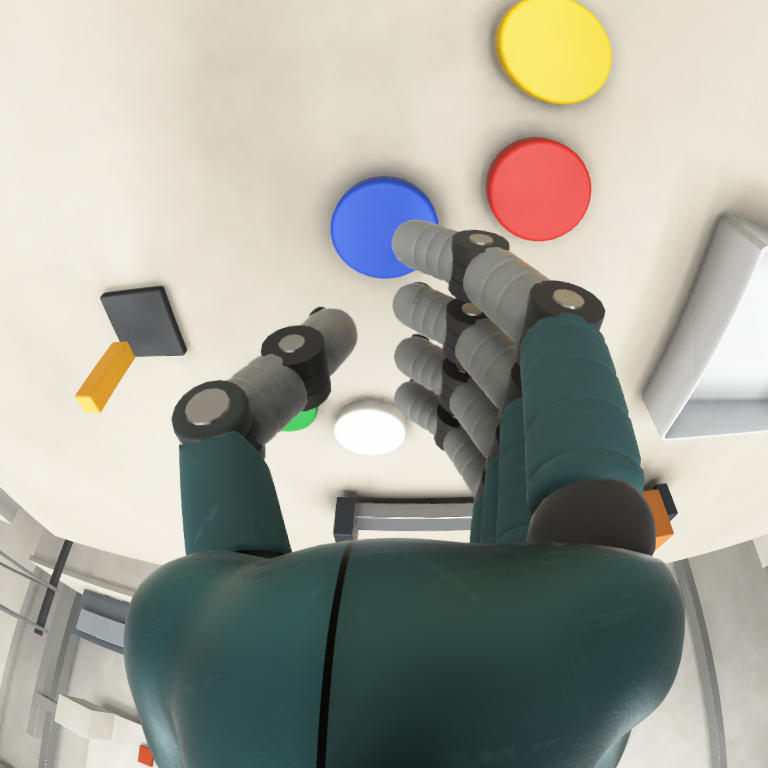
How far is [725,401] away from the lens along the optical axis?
0.293m

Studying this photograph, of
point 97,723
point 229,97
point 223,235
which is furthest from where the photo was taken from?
point 97,723

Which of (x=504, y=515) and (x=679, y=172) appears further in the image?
(x=679, y=172)

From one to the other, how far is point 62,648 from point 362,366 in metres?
4.238

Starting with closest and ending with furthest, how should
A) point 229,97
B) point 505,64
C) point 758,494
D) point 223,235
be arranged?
point 505,64, point 229,97, point 223,235, point 758,494

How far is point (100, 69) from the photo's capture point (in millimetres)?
134

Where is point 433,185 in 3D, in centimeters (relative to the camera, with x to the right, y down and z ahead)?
(2.7, -10.9, 19.6)

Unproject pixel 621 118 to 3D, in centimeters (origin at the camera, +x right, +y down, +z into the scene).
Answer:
(13.1, -14.7, 15.6)

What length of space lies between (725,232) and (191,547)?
1.036 ft

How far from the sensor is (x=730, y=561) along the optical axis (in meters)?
2.746

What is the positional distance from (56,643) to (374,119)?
3.211 meters

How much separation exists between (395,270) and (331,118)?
9.3 centimetres

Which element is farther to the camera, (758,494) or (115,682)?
(115,682)

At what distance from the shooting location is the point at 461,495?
416mm

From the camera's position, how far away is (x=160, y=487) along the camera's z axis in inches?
17.43

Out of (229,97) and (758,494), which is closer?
(229,97)

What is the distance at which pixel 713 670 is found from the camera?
1.927m

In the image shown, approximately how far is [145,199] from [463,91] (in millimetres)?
196

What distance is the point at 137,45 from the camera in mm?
129

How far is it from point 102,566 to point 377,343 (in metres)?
2.041

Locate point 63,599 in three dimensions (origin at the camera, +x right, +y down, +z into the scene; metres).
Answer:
(-2.214, 1.489, 1.801)

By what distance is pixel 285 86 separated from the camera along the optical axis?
0.518 ft

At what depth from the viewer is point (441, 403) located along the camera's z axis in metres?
0.140
